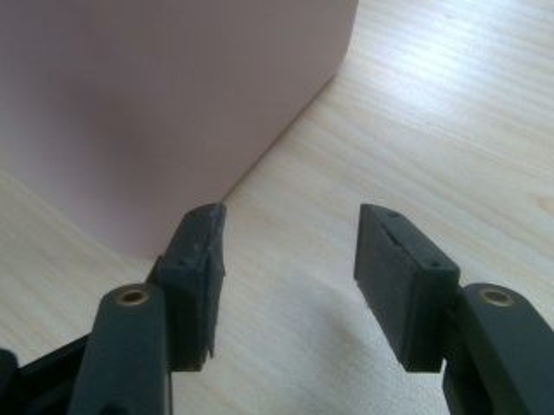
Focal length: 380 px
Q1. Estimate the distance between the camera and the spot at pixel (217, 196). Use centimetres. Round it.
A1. 14 cm

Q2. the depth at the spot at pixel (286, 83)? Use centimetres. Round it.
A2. 14 cm

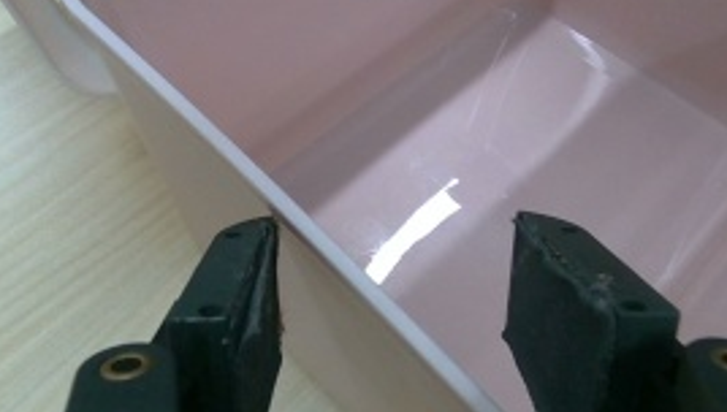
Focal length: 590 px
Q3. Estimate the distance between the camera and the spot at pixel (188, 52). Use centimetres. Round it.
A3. 18 cm

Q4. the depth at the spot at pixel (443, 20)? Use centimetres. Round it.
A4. 27 cm

